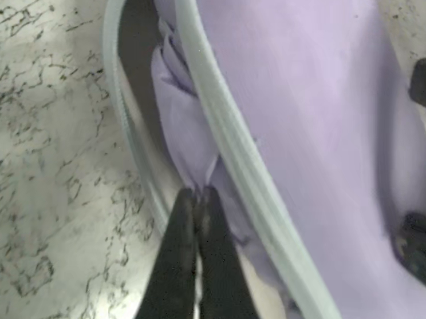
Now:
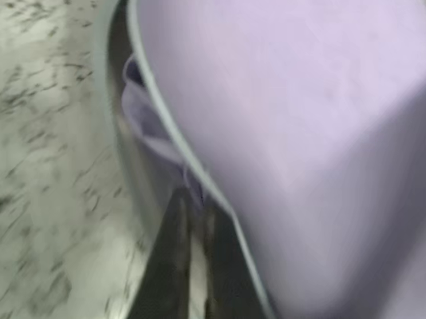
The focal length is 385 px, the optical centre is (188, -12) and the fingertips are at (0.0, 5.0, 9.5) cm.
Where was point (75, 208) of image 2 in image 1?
[58, 195]
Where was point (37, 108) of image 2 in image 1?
[24, 104]
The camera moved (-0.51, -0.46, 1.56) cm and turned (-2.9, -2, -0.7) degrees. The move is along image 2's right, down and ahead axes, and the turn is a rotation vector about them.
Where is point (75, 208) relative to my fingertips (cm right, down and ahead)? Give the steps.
Same point in image 1: (58, 195)
Lens distortion: small
With the camera's turn undone = (58, 195) rotated by (2.9, 2, 0.7) degrees = (74, 167)
Disparity in y = 167 − 208 = -41 px
Pixels from centre = 167 − (-12) = 179 px
Depth = (focal length × move down − pixels from centre × move ahead) / disparity = (385 × (-0.46) − 179 × 1.56) / (-41) = (-177.1 − 279.24) / (-41) = -456.34 / (-41) = 11.1 cm
Right of the camera ≈ -3.3 cm
Down from the camera ≈ 5.9 cm
Offset = (right, down, depth) − fingertips = (-3.3, 5.9, 11.1) − (0.0, 5.0, 9.5) = (-3.3, 0.9, 1.6) cm
Between the fingers? maybe
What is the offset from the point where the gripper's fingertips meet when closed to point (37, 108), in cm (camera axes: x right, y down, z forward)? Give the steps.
Same point in image 1: (24, 104)
Lens distortion: small
With the camera's turn undone = (24, 104) rotated by (2.9, 2, 0.7) degrees = (40, 80)
Disparity in y = 80 − 108 = -28 px
Pixels from centre = 80 − (-12) = 92 px
Depth = (focal length × move down − pixels from centre × move ahead) / disparity = (385 × (-0.46) − 92 × 1.56) / (-28) = (-177.1 − 143.52) / (-28) = -320.62 / (-28) = 11.5 cm
Right of the camera ≈ -4.5 cm
Down from the camera ≈ 3.4 cm
Offset = (right, down, depth) − fingertips = (-4.5, 3.4, 11.5) − (0.0, 5.0, 9.5) = (-4.5, -1.6, 2.0) cm
Between the fingers? no
